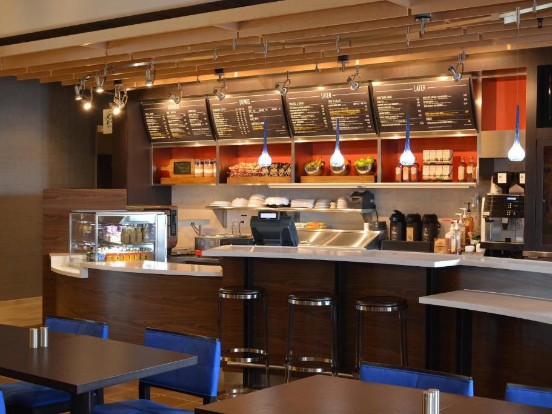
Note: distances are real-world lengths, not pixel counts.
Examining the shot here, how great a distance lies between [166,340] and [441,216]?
14.9 ft

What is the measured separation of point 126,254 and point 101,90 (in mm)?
1665

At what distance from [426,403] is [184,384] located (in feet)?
4.80

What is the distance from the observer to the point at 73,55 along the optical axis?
6.75 meters

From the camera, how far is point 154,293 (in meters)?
5.65

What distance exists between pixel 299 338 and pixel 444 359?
100 cm

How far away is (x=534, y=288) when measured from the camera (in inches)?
160

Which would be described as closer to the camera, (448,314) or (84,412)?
(84,412)

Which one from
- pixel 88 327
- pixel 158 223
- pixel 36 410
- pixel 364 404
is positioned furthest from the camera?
pixel 158 223

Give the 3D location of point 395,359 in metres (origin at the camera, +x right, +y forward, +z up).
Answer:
(0.76, 4.69, -0.96)

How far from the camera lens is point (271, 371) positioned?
5121 millimetres

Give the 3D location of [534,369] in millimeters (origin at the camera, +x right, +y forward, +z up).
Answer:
(1426, 4087, -895)

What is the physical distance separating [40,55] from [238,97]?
214 cm

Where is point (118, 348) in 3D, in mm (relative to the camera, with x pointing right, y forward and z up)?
(-669, 3124, -599)

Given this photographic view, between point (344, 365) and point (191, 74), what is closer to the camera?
point (344, 365)

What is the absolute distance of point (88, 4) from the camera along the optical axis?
5.48m

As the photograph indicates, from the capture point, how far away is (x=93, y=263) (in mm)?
5987

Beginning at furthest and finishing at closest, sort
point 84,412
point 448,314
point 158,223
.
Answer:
1. point 158,223
2. point 448,314
3. point 84,412

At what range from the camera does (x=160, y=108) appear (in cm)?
875

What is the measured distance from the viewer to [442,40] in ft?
19.1

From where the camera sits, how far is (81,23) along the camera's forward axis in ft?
18.9

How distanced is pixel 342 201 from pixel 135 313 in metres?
2.69

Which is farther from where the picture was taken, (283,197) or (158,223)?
(283,197)
